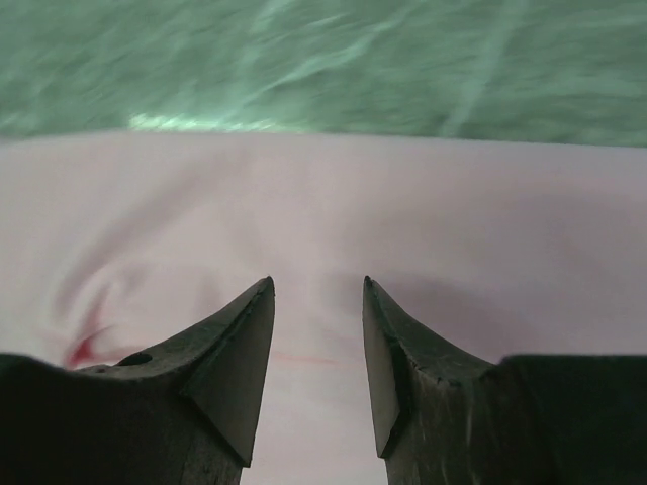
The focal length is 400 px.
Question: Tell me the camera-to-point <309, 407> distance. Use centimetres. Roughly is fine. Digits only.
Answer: 21

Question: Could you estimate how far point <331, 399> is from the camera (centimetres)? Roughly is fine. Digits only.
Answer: 21

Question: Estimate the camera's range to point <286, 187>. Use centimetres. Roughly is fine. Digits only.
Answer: 20

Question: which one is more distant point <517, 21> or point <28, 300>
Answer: point <28, 300>

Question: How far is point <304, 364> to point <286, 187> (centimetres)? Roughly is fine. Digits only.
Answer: 9

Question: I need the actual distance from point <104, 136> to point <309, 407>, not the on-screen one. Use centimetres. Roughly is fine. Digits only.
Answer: 18

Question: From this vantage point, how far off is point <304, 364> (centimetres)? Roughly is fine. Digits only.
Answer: 21

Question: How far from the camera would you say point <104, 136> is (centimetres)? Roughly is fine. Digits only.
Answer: 21

